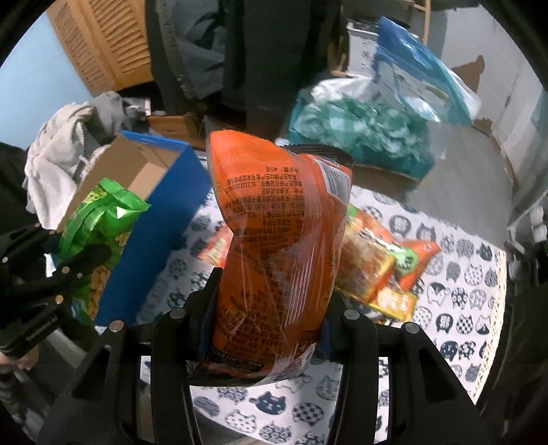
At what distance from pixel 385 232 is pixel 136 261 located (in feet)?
1.111

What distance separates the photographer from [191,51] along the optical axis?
16.00 inches

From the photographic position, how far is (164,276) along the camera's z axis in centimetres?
30.9

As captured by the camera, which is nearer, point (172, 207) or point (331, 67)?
point (172, 207)

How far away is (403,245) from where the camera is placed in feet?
0.751

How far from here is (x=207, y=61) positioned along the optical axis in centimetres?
44.8

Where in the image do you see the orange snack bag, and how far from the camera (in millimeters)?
(277, 232), 78 millimeters

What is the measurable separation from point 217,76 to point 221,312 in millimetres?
632

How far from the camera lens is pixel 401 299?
0.231m

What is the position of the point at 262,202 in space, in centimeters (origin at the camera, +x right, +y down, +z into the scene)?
(-0.1, -0.7, 7.7)

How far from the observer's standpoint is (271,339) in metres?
0.077

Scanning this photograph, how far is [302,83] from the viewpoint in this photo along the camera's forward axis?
42.0 cm

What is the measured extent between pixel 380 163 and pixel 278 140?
244 millimetres

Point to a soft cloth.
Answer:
[456,298]

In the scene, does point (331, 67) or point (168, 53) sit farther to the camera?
point (331, 67)

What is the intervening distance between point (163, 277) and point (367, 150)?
447 mm

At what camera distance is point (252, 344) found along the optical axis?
0.076m

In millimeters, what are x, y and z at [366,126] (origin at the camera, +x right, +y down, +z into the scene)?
(197, -185, 349)

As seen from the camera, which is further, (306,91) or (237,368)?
(306,91)
